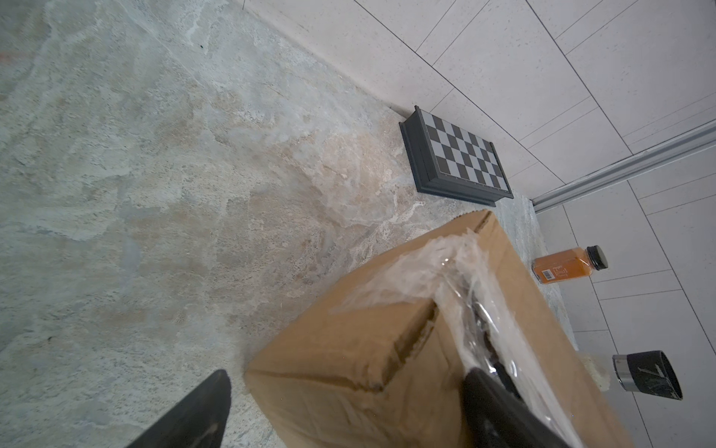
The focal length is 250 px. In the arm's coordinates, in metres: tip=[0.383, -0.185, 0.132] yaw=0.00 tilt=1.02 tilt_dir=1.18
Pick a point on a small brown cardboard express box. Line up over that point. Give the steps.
Small brown cardboard express box: at (356, 377)
Where the gripper would land: (343, 383)
Gap right in the picture ≈ -0.004 m
Gap up in the picture ≈ 0.003 m
Picture right, in the arm's axes = (cos(yaw), sin(yaw)) = (cos(0.00), sin(0.00)) = (1.000, 0.000)
Picture up, in the arm's axes = (-sin(yaw), cos(yaw)) = (0.000, 1.000)
Move = gap right × picture right + gap up × picture up = -0.004 × (1.000, 0.000) + 0.003 × (0.000, 1.000) = (-0.004, 0.003) m
Target = tip + move = (0.383, -0.185) + (-0.004, 0.003) = (0.379, -0.182) m
Length of the move = √((-0.004)² + 0.003²) = 0.005 m
Lined up before moving (within 0.02 m)? 0.005 < 0.02, so yes
